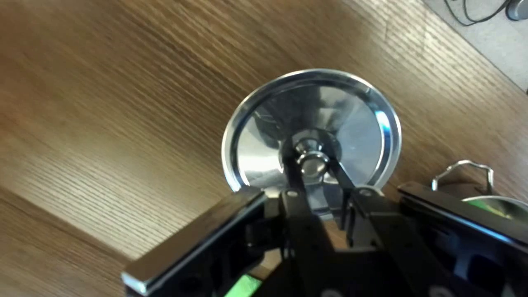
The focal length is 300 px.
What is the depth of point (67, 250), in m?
0.26
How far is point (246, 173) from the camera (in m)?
0.18
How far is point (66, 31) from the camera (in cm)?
19.7
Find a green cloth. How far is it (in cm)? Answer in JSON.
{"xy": [250, 285], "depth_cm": 25.9}
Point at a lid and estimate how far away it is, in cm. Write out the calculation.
Position in the image: (316, 102)
Opposite edges: (233, 114), (395, 164)
Apparent size = √((395 − 233)² + (164 − 114)²) = 170 px
Real size ≈ 10.0 cm
Distance from the camera = focal length × real size ÷ apparent size = 300 × 10.0 ÷ 170 = 17.6 cm
